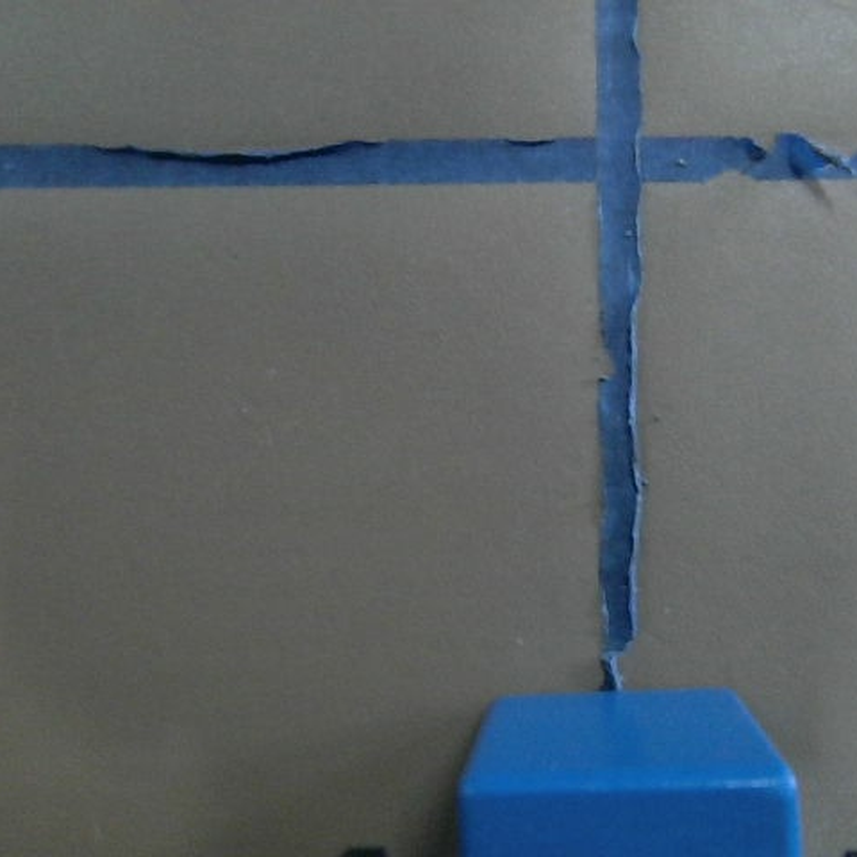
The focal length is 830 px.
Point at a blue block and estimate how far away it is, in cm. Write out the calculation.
Position in the image: (631, 772)
Opposite edges: (466, 773), (791, 773)
Span in the image = 791 − 466 = 325 px
Actual span ≈ 4.8 cm
Depth = focal length × actual span / span in the image = 830 × 4.8 / 325 = 12.3 cm
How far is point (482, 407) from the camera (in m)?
0.18
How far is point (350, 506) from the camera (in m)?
0.17
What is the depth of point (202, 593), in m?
0.17
